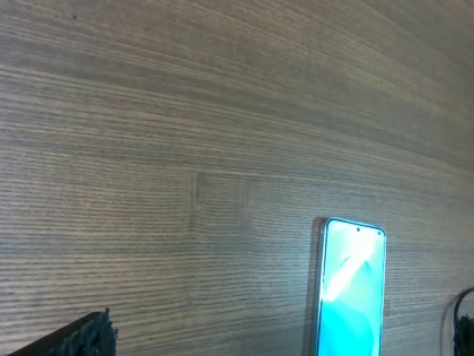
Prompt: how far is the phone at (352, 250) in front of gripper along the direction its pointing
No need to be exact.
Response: Approx. 18 centimetres.

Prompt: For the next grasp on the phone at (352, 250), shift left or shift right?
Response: Right.

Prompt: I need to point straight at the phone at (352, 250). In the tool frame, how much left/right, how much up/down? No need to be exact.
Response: Right by 5 centimetres, down by 9 centimetres.

